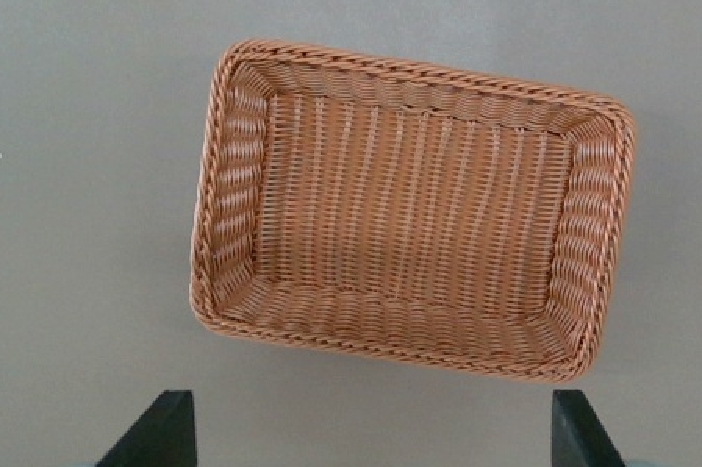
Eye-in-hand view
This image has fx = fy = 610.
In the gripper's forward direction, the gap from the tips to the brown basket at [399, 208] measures 0.399 m.
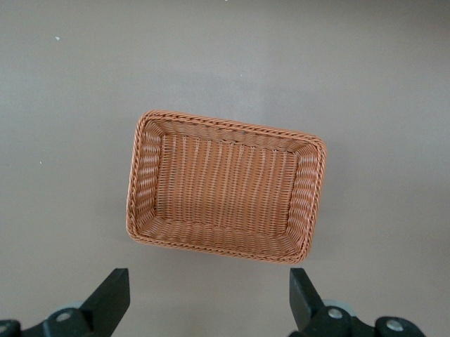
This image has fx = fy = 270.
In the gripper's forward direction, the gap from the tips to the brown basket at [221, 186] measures 0.399 m.
